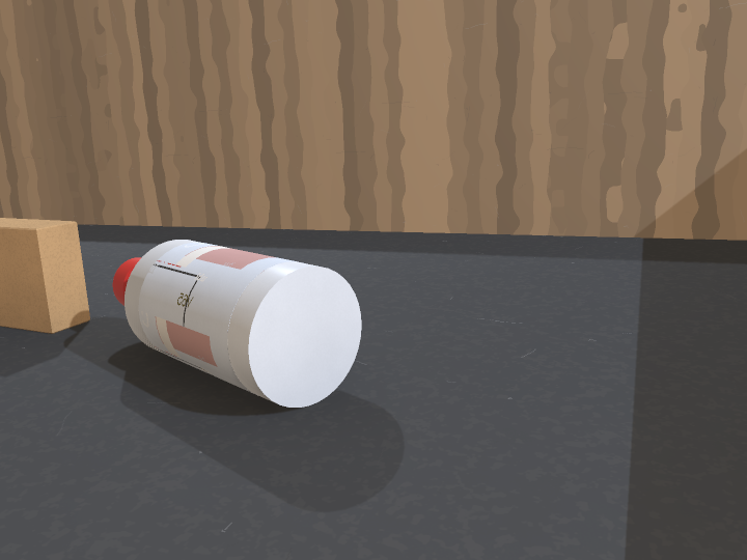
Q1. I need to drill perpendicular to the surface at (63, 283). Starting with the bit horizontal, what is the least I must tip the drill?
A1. 0°.

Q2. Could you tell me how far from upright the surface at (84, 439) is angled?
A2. 90°.

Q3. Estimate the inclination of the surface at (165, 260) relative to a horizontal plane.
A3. 34°.

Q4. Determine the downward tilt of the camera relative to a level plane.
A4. 14°.

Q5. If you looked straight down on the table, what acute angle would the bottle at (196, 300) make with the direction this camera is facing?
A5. 43°.

